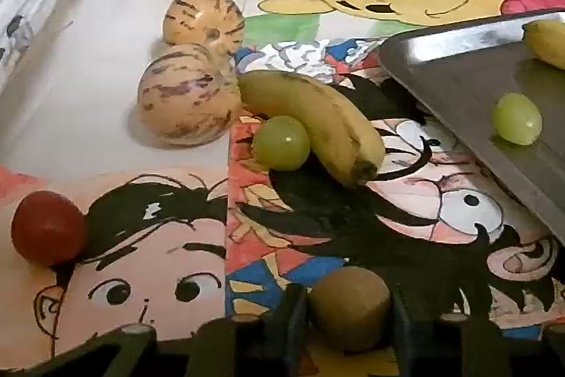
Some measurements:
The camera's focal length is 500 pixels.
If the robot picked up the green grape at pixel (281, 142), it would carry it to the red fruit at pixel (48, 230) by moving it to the left in the frame.
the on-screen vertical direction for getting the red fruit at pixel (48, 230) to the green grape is up
